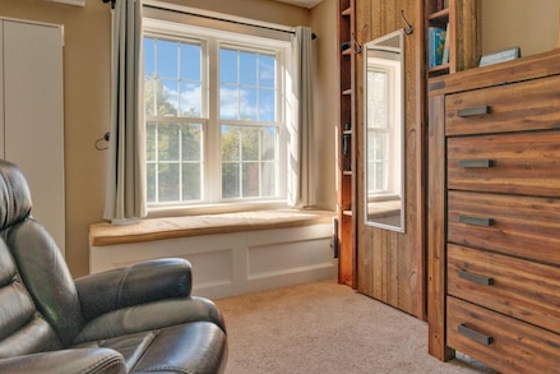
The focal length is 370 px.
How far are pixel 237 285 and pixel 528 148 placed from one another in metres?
2.11

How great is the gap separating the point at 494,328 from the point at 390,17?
1.99 metres

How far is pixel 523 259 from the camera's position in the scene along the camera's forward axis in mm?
1633

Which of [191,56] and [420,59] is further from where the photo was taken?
[191,56]

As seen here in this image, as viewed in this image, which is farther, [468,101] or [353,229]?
[353,229]

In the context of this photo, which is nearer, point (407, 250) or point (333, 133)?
point (407, 250)

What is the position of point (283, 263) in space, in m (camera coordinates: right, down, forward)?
(0.02, 0.62, 3.12)

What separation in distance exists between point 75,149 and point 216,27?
1.56 m

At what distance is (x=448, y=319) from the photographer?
1.96 meters

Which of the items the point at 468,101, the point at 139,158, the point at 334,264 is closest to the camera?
the point at 468,101

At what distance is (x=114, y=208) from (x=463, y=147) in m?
2.33

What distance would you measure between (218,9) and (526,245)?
2851 millimetres

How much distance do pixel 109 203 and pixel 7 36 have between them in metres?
1.28

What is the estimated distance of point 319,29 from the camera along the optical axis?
3.59m

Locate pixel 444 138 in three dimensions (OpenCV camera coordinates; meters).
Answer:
(0.81, -0.25, 1.89)

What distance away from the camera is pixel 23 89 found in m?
2.26

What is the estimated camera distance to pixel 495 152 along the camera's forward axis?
169cm

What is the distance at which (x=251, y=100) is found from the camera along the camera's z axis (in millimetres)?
3572

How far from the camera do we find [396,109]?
2590 millimetres

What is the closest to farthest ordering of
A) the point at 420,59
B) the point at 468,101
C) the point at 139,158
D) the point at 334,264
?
the point at 468,101 < the point at 420,59 < the point at 139,158 < the point at 334,264

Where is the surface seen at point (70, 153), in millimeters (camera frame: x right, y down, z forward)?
(-1572, -251, 2703)

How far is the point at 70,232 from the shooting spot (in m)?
2.75

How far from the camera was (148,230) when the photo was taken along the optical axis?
259 cm
